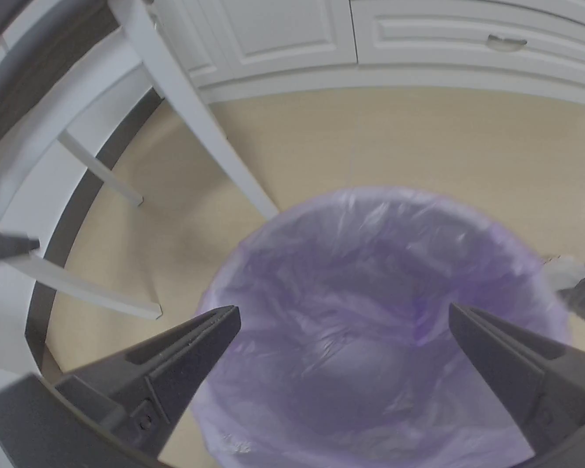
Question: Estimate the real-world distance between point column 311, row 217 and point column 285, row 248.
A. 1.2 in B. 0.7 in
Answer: A.

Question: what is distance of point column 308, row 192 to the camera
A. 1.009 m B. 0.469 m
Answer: B.

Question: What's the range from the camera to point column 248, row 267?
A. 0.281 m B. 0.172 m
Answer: B.

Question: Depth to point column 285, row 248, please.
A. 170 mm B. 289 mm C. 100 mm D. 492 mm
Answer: A.

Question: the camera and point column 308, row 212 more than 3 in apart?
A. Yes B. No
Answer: A.

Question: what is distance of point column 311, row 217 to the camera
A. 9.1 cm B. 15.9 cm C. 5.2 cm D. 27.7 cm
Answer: B.

